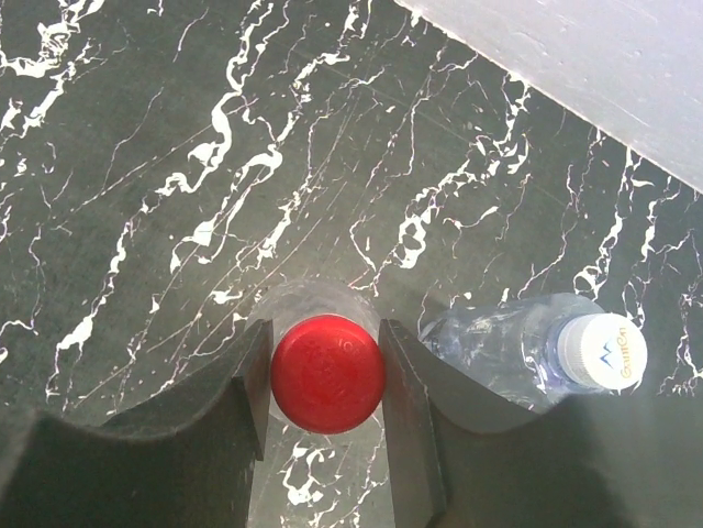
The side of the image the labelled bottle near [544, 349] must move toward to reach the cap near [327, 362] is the left.
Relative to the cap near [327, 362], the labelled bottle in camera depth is farther.
